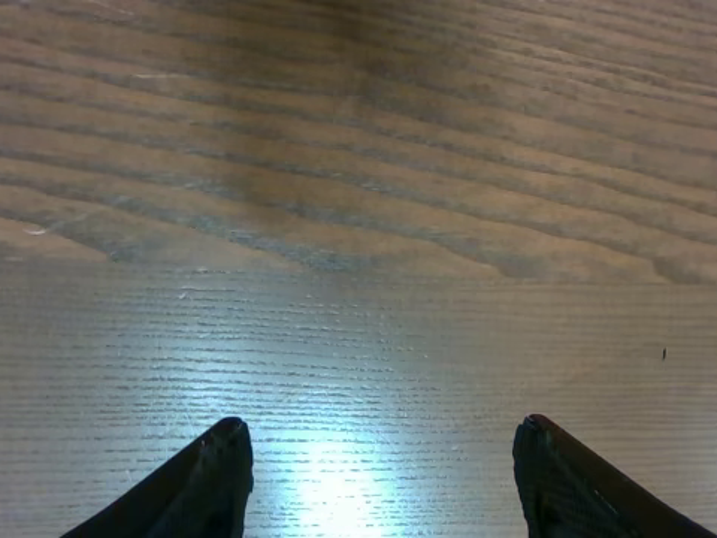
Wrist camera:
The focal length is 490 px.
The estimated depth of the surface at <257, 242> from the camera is 0.199 m.
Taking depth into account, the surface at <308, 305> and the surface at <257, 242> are 0.033 m apart.
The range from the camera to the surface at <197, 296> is 0.199 m.
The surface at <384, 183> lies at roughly 0.203 m from the camera.
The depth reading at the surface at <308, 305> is 0.206 m.
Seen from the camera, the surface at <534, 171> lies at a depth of 0.211 m.
